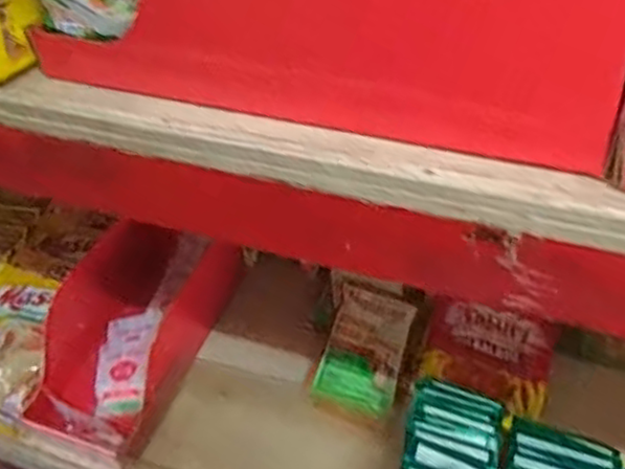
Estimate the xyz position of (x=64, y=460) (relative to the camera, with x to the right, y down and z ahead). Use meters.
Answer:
(-0.223, 0.195, 0.669)

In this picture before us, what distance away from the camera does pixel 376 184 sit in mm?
308

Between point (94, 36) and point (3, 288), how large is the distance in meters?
0.486

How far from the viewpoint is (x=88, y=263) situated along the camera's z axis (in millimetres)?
707

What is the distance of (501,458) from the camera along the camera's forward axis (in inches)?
22.45

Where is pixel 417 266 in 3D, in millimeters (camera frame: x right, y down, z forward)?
(51, 13, 348)

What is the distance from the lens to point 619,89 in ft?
0.913

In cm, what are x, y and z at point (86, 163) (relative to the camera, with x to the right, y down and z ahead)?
(-13.5, -4.4, 41.4)

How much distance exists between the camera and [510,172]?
1.032 feet

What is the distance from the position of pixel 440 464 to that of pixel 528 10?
38.0cm

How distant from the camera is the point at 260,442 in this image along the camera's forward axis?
0.708 metres

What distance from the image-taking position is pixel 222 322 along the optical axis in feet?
3.031

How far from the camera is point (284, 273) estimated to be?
947 millimetres

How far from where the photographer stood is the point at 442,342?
72.2 centimetres

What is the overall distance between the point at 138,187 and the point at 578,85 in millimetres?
254

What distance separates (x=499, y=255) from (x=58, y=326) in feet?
1.671

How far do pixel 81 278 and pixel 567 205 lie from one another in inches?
21.00

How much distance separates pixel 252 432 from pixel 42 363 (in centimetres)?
21.3
